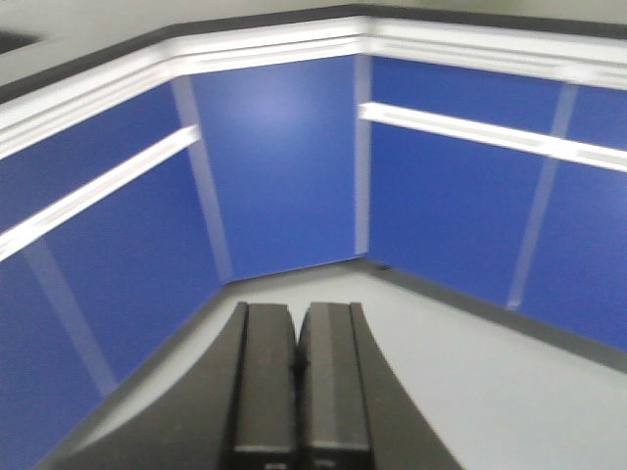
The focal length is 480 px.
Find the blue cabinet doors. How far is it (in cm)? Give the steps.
Position in the image: (284, 165)
Endpoints: (212, 177), (355, 158)
Size in the image = sqrt((355 - 212)**2 + (177 - 158)**2) = 144 px
True size ~ 33.7 cm
Depth = focal length * true size / size in the image = 480 * 33.7 / 144 = 112.3 cm
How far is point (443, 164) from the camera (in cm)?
104.7
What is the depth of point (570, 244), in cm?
86.6
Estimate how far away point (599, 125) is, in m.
0.834
